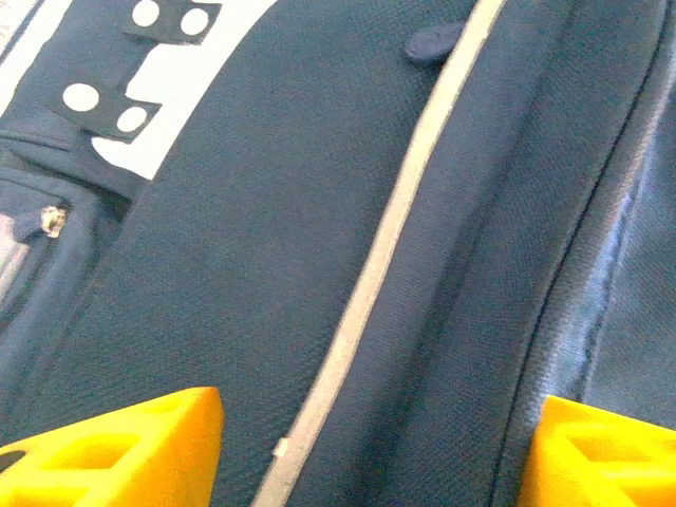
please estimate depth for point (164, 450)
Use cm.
I'd estimate 6.5 centimetres.
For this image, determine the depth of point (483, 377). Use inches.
It's 3.3 inches away.
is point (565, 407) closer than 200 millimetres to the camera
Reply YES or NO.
YES
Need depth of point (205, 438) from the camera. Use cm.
8.3 centimetres or so.
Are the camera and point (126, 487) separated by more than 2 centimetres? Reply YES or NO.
YES
